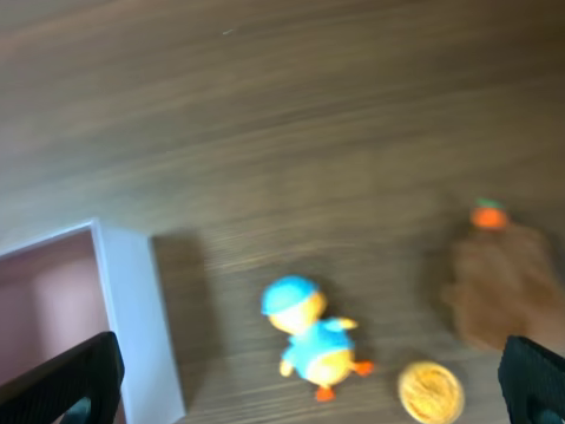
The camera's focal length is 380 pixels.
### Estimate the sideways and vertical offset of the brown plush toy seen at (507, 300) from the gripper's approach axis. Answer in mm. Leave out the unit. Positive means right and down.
(145, 109)

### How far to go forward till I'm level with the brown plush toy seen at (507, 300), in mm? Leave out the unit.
163

